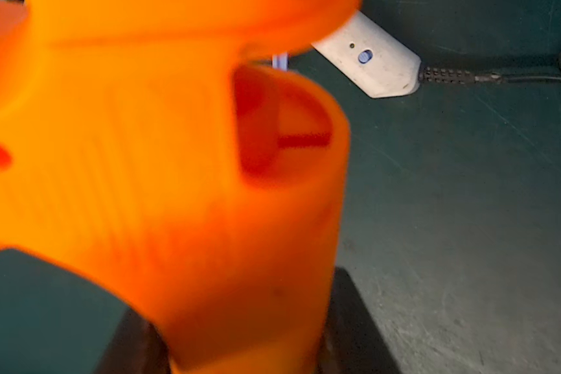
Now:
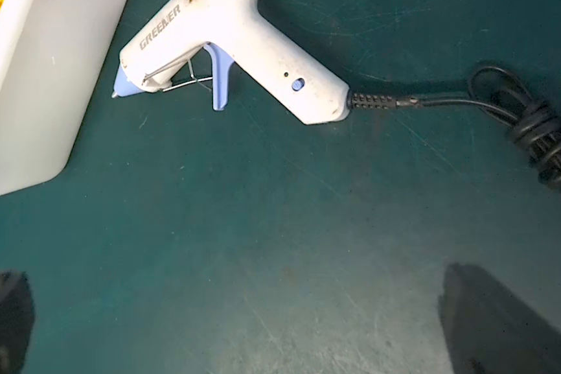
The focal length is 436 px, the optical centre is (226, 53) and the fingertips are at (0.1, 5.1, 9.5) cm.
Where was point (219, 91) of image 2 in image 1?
[278, 60]
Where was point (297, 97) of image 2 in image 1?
[364, 70]
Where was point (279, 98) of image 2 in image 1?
[343, 70]
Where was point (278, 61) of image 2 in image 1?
[343, 32]
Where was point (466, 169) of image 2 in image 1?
[552, 149]
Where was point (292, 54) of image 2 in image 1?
[358, 24]
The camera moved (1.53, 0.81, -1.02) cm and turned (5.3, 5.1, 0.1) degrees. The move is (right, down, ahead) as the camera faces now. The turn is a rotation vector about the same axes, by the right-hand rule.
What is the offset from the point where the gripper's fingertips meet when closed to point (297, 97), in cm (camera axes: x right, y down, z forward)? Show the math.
Same point in image 1: (364, 70)
Lens distortion: small
With the camera's turn undone = (364, 70) rotated by (-5.3, -5.1, -0.1) degrees = (323, 110)
Parallax in x = 323 − 297 = 26 px
Pixels from centre = 323 − 226 = 97 px
Depth = (focal length × move right − pixels from centre × move ahead) ÷ parallax = (436 × 1.53 − 97 × (-1.02)) ÷ 26 = (667.08 − (-98.94)) ÷ 26 = 766.02 ÷ 26 = 29.5 cm
Right of the camera ≈ 4.8 cm
Down from the camera ≈ 2.8 cm
Offset = (right, down, depth) − fingertips = (4.8, 2.8, 29.5) − (0.1, 5.1, 9.5) = (4.7, -2.3, 20.0) cm
Between the fingers? no
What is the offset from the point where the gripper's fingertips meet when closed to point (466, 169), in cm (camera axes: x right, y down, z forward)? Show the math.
Same point in image 1: (552, 149)
Lens distortion: small
With the camera's turn undone = (552, 149) rotated by (-5.3, -5.1, -0.1) degrees = (502, 185)
Parallax in x = 502 − 466 = 36 px
Pixels from centre = 502 − 226 = 276 px
Depth = (focal length × move right − pixels from centre × move ahead) ÷ parallax = (436 × 1.53 − 276 × (-1.02)) ÷ 36 = (667.08 − (-281.52)) ÷ 36 = 948.6 ÷ 36 = 26.4 cm
Right of the camera ≈ 14.5 cm
Down from the camera ≈ 6.6 cm
Offset = (right, down, depth) − fingertips = (14.5, 6.6, 26.4) − (0.1, 5.1, 9.5) = (14.4, 1.5, 16.9) cm
Between the fingers? no
